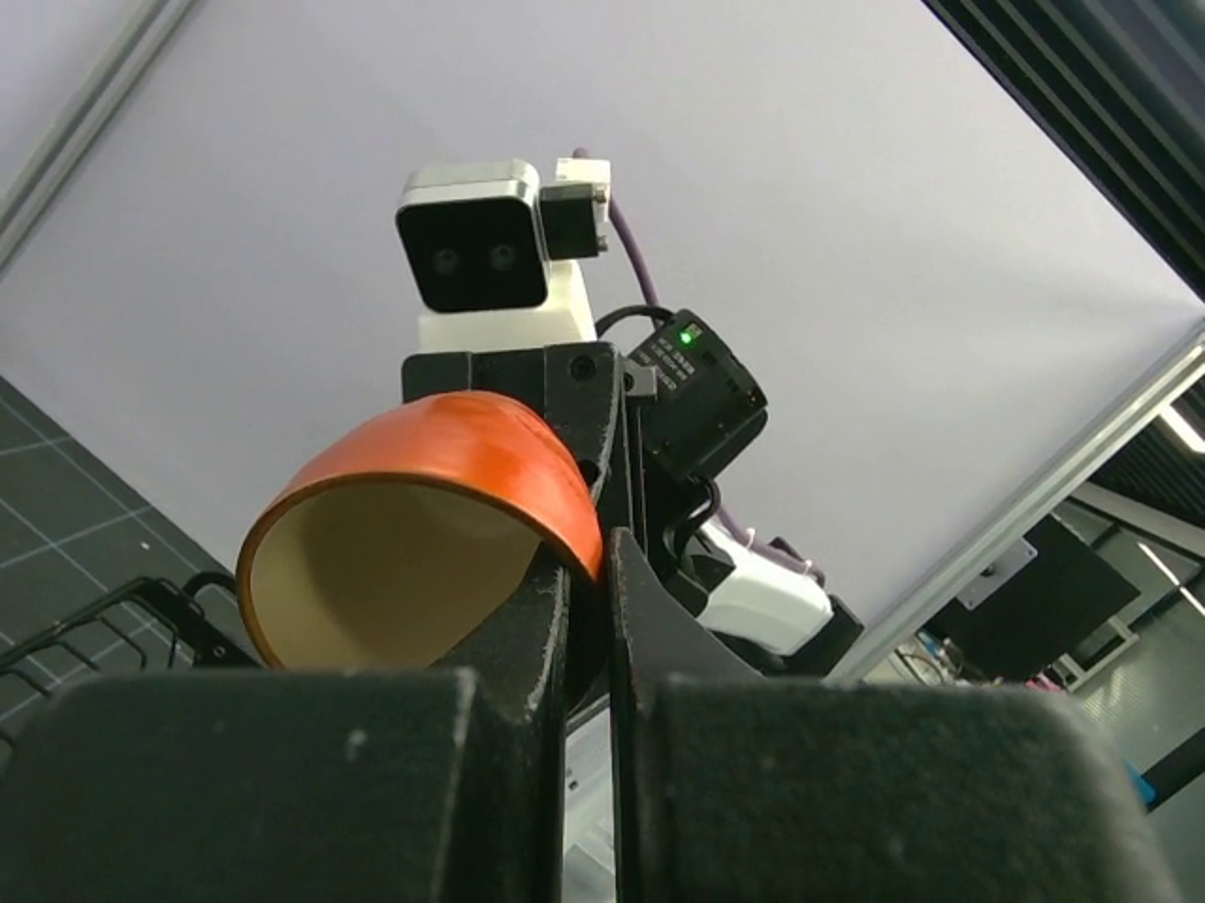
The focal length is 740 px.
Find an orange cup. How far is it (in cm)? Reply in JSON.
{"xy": [411, 527], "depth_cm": 15.5}
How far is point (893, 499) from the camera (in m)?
0.845
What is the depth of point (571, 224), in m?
0.232
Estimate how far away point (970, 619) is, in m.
1.000
